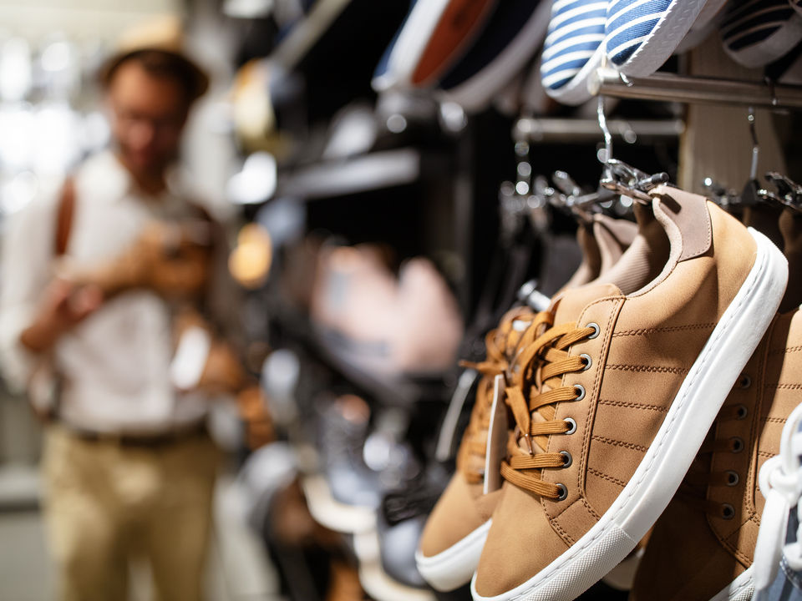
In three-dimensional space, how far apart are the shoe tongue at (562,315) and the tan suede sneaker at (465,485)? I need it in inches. 5.4
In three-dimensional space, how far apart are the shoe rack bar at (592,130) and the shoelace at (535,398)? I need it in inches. 10.5
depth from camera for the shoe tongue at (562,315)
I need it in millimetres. 618
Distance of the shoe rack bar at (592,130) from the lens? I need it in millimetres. 799
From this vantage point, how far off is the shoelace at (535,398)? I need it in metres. 0.622
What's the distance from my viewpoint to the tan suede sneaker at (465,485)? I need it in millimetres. 680
